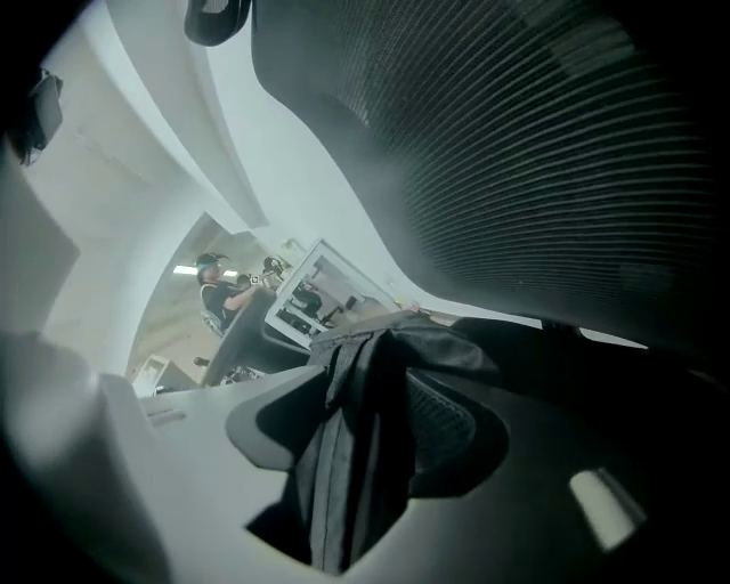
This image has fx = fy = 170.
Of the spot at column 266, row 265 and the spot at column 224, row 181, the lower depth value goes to the spot at column 224, row 181.
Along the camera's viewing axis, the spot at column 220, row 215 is 149 centimetres out.
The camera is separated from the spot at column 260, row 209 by 126 centimetres.
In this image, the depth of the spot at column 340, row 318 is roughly 212 centimetres.
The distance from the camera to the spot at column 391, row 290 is 101 centimetres.
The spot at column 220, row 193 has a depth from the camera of 82 centimetres.
